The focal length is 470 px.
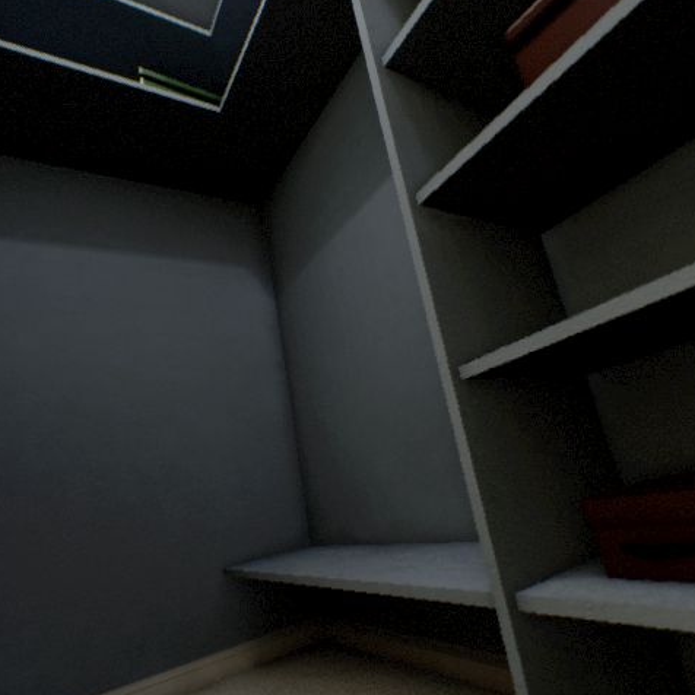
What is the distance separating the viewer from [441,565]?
88 centimetres

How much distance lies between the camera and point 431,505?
47.5 inches

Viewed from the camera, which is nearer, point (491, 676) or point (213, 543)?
point (491, 676)

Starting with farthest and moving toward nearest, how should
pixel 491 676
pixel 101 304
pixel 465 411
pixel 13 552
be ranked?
1. pixel 101 304
2. pixel 13 552
3. pixel 491 676
4. pixel 465 411

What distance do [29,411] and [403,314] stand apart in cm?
117

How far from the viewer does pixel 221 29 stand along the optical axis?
1732 mm

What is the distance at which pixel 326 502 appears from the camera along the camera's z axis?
1663mm

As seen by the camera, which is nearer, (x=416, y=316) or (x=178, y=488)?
(x=416, y=316)

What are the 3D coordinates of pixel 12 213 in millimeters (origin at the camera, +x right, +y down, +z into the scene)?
(-1126, -449, 1635)

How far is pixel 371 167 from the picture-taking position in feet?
4.77

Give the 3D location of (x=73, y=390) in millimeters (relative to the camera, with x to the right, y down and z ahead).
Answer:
(-878, 140, 1541)

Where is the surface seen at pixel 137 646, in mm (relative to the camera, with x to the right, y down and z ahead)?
(-616, 883, 1391)

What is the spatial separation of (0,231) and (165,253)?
1.67 feet

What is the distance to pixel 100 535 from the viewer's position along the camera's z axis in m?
1.44

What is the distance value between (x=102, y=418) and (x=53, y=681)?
0.72 metres

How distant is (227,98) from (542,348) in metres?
1.47

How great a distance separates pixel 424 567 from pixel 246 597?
0.94 metres

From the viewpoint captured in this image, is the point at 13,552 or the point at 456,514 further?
the point at 13,552

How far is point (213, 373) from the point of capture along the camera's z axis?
70.8 inches

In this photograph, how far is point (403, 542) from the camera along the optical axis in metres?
1.30

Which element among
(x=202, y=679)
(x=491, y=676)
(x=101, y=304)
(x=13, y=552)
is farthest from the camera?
(x=101, y=304)

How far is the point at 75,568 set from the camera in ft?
4.53

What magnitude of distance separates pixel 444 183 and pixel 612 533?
55cm
